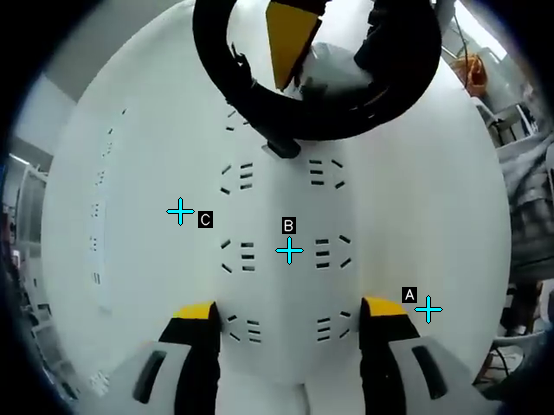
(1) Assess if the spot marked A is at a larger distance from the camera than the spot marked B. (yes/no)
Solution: yes
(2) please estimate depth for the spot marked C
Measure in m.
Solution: The depth is 0.130 meters.
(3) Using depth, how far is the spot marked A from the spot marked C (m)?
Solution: Somewhere around 0.244 meters.
